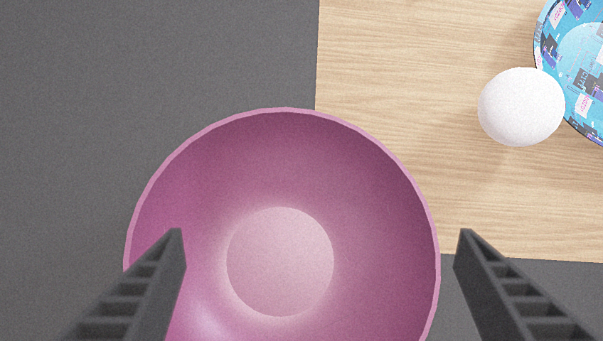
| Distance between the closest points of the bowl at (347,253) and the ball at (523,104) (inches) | 3.4 |
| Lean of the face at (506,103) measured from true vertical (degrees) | 40 |
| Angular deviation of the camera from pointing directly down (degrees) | 15 |
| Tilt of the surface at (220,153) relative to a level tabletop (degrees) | 58 |
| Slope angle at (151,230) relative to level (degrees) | 64 |
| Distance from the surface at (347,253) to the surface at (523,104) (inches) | 6.0 |
